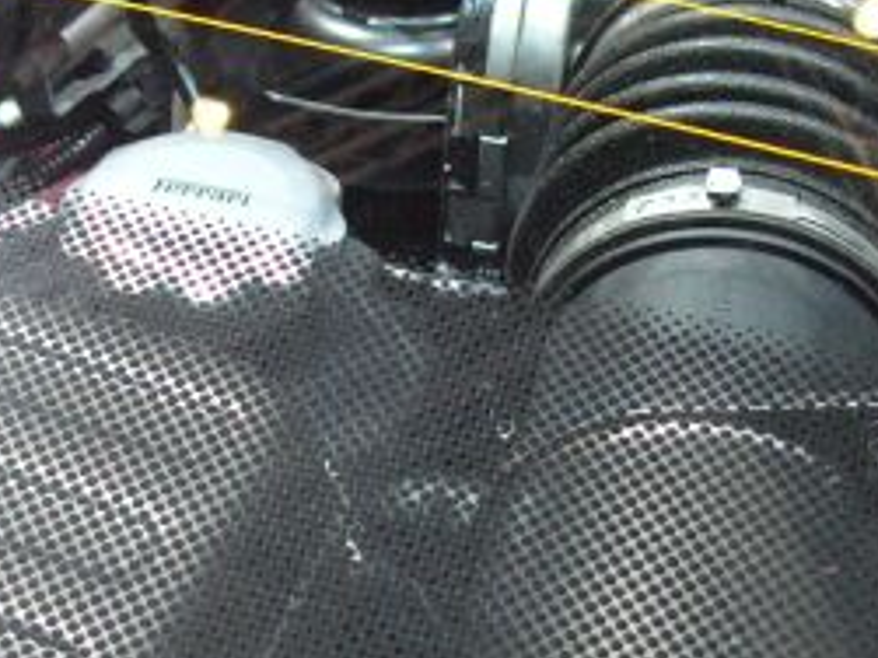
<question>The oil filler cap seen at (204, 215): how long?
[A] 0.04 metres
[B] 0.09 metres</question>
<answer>[B] 0.09 metres</answer>
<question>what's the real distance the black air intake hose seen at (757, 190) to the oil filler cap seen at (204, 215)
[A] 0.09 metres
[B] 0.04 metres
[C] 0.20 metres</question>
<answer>[C] 0.20 metres</answer>
